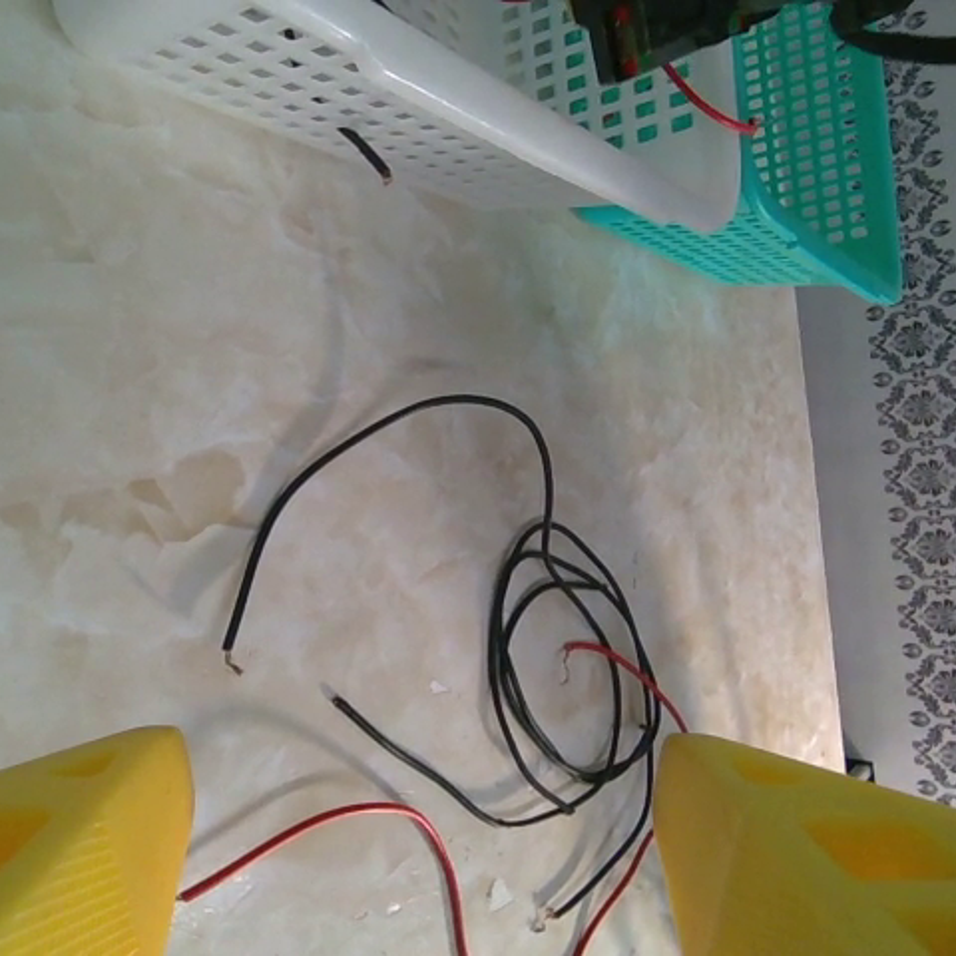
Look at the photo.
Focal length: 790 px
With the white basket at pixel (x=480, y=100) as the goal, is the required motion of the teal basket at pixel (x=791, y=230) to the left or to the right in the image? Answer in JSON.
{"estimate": "left"}
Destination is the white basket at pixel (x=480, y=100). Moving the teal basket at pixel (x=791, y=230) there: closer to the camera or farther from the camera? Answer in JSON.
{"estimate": "closer"}
